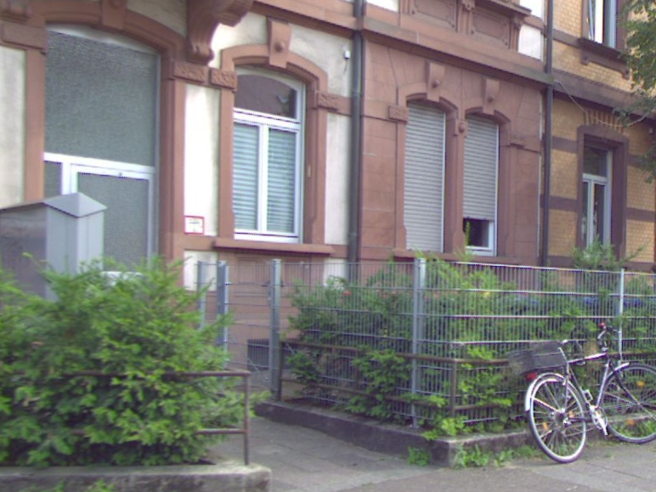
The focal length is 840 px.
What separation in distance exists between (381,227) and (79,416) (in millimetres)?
6247

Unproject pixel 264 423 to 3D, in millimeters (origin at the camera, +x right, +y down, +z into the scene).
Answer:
(-555, 1539, 7664)

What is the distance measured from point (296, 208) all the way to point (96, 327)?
19.0 feet

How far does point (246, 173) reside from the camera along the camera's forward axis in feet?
35.1

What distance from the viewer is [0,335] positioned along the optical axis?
531 cm

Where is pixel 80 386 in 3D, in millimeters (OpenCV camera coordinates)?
(-1516, 848, 5468)

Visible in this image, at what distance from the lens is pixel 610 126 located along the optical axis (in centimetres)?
1474

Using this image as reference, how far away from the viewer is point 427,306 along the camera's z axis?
7236 millimetres

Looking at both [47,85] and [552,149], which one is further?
[552,149]

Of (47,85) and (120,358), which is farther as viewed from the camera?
(47,85)

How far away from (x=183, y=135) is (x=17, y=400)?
4.80m

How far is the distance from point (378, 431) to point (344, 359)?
1.14 m

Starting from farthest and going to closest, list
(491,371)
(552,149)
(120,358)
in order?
1. (552,149)
2. (491,371)
3. (120,358)

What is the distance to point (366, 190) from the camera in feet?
36.8

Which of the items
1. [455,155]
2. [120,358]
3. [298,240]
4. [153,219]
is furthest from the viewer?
[455,155]

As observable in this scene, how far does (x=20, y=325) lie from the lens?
571cm

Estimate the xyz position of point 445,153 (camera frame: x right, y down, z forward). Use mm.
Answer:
(1731, -1297, 12307)

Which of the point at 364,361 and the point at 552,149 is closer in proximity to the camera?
the point at 364,361

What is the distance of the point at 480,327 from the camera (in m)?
6.84

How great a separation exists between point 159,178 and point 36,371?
4.70 metres

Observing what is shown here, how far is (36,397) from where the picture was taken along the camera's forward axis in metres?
5.38

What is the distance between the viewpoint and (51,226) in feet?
22.6

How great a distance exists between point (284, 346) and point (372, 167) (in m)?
3.70
